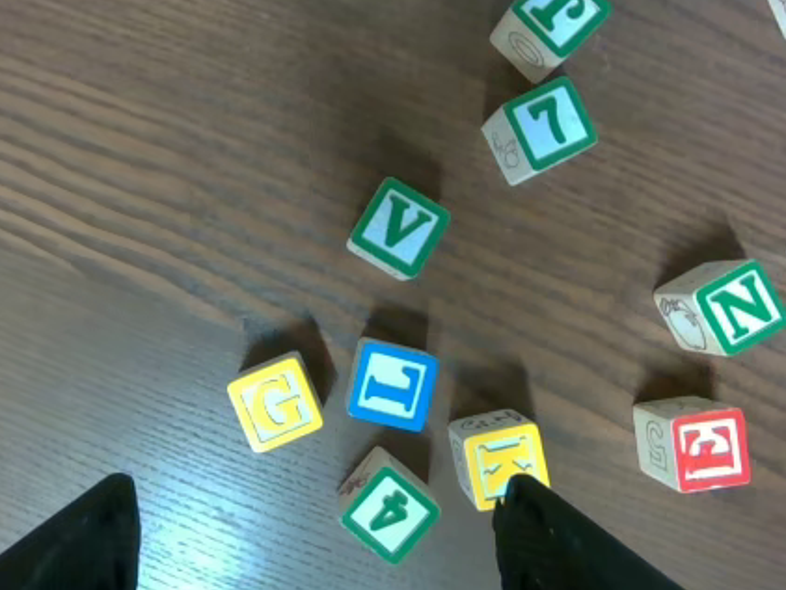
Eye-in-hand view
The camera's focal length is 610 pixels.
How far must the jaws travel forward to reach the level of the yellow block located at <274, 399>, in meters? No need to be exact. Return JSON. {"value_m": 0.12}
If the hand keeps moving straight where it points, how far until the fingertips are level with the blue block located at <393, 378>, in meters? No need to be exact. Return JSON. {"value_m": 0.13}
Determine whether the gripper is lined up with the blue block located at <393, 378> to a tolerance of 0.03 meters. Return JSON. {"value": false}
